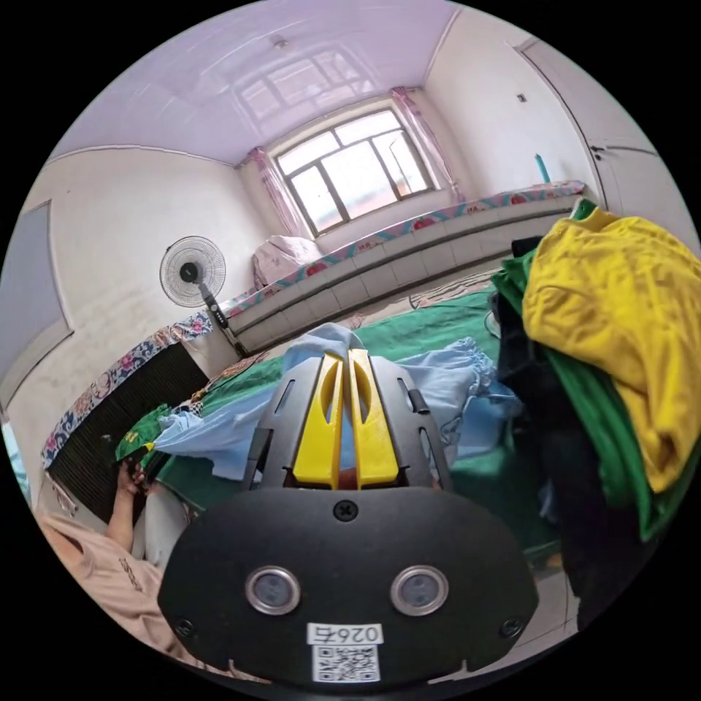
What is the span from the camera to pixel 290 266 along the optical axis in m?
3.305

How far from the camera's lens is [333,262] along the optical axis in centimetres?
201.6

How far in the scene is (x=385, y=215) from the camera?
3940 millimetres

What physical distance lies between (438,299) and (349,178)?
4555 mm

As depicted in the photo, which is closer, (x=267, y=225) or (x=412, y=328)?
(x=412, y=328)

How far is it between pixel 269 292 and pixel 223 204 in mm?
2841

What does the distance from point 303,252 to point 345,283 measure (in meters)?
2.167

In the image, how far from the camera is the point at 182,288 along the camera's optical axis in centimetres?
153.9

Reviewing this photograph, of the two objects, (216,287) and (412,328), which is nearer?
(412,328)

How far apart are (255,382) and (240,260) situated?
9.804 feet

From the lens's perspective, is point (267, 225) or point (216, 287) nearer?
point (216, 287)

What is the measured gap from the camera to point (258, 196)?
3635mm

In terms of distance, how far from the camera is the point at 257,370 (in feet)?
4.844

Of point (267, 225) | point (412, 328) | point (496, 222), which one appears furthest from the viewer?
point (267, 225)

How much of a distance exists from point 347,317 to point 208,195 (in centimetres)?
370.4

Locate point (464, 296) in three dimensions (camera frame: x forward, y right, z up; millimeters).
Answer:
(1055, 635, 346)

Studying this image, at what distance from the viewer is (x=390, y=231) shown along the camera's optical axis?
1.793 meters

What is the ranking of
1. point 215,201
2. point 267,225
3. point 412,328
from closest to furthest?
point 412,328 < point 215,201 < point 267,225

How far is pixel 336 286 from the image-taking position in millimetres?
2167

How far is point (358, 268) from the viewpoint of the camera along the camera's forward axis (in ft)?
6.711

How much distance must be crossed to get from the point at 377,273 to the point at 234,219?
3.385 m

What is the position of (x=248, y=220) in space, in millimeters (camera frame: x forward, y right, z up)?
(3507, -2239, 2910)

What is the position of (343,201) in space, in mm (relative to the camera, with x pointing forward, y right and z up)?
(4032, -229, 3659)
